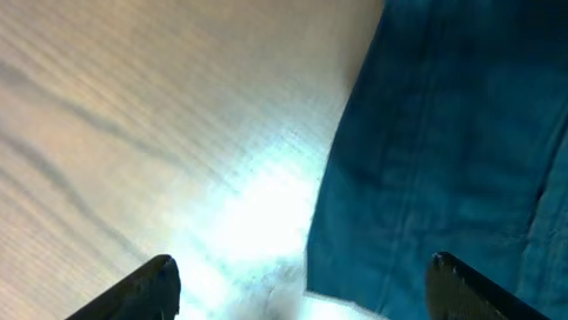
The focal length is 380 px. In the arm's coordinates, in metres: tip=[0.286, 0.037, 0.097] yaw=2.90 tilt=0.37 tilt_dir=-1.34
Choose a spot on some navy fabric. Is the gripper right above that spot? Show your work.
Navy fabric: pixel (502, 158)
Spot straight below the gripper: (338, 177)
Offset right in the image ≈ 0.080 m
Offset up in the image ≈ 0.015 m
Image right, in the arm's axes = (cos(yaw), sin(yaw)) = (cos(2.90), sin(2.90)) = (-0.971, 0.239)
Image up, in the arm's axes = (-sin(yaw), cos(yaw)) = (-0.239, -0.971)
Move = offset right × image right + offset up × image up = 0.080 × (-0.971, 0.239) + 0.015 × (-0.239, -0.971) = (-0.081, 0.005) m
Goal = tip + move = (0.286, 0.037) + (-0.081, 0.005) = (0.205, 0.042) m
Length of the move = √((-0.081)² + 0.005²) = 0.081 m
Lined up (within 0.02 m)? 0.081 ≥ 0.02, so no
